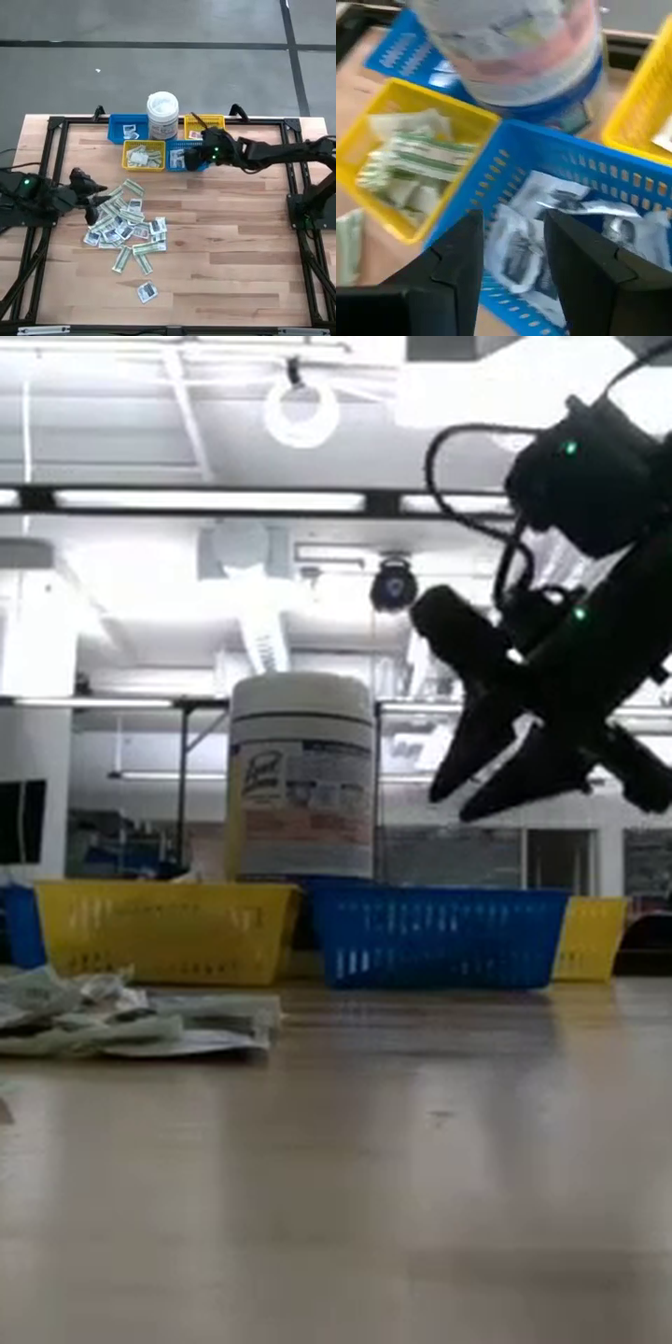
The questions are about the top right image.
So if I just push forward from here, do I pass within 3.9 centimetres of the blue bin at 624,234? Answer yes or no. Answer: No.
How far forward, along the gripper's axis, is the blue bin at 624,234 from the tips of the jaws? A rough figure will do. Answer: Approximately 5 centimetres.
